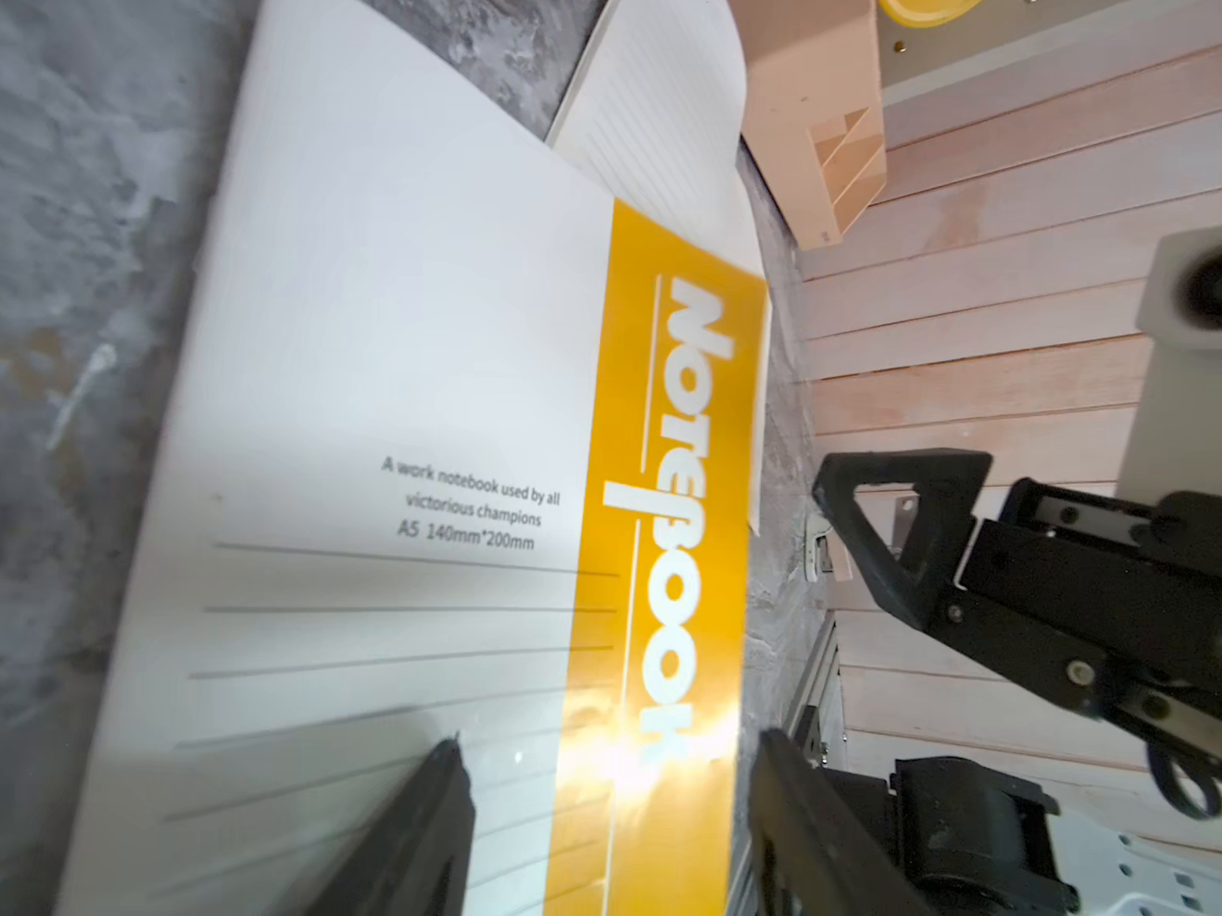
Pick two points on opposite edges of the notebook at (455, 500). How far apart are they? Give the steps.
Actual span ≈ 13.8 cm
Opposite edges: (163, 436), (745, 565)
Span in pixels = √((745 - 163)² + (565 - 436)²) = 596 px
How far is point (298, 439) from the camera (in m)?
0.08
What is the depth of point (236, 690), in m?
0.08
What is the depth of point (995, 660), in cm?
17.7
